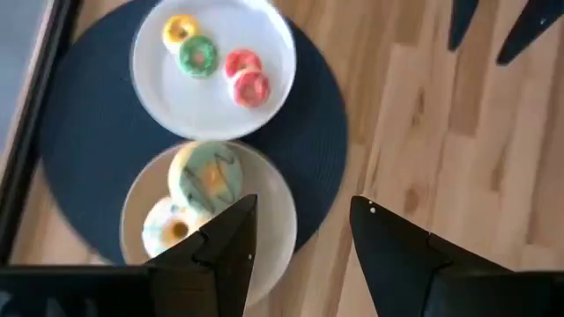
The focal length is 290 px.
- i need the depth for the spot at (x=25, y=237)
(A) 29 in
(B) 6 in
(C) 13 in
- (C)
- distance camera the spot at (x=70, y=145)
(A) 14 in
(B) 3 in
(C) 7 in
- (A)
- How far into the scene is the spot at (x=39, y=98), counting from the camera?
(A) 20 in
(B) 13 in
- (B)
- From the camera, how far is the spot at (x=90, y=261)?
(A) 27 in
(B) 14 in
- (B)
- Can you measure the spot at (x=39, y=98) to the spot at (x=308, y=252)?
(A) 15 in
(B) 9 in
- (A)
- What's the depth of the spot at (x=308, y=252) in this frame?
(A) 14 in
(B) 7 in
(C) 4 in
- (A)
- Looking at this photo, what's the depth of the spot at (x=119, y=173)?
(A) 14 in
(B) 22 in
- (A)
